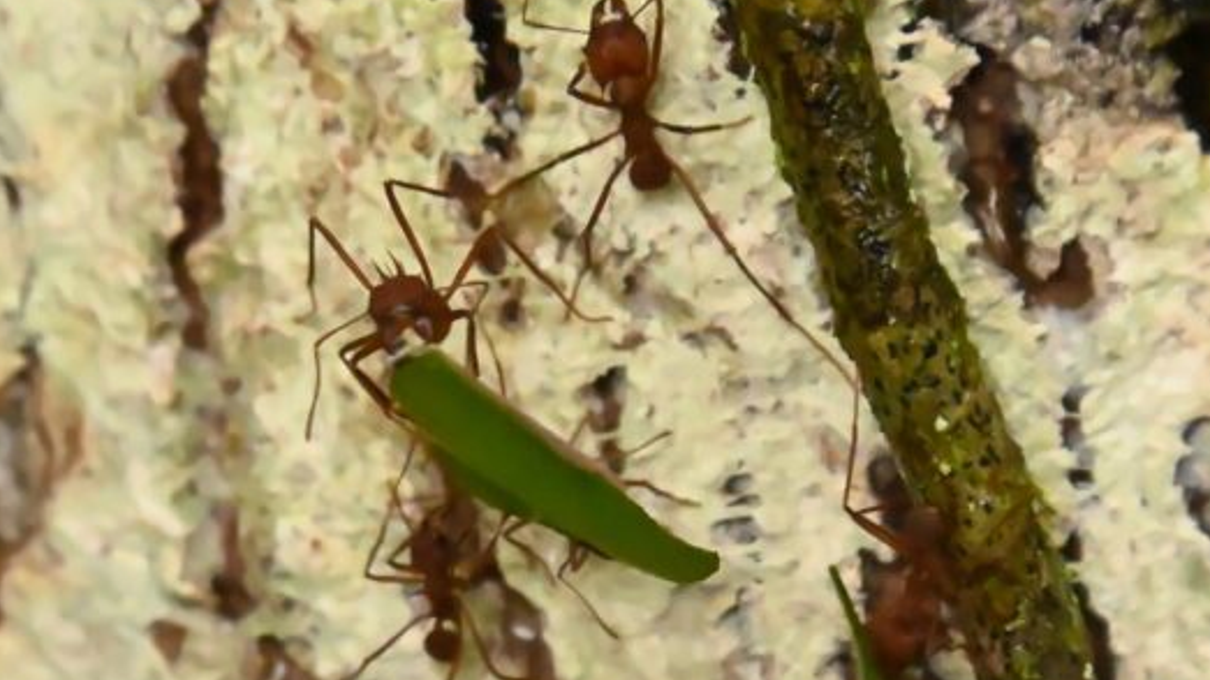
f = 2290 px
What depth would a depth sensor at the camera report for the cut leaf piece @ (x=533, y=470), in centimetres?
8.7
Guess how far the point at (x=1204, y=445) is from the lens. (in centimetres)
8.7
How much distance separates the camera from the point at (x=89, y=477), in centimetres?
9.7
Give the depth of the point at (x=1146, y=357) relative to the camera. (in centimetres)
8.7
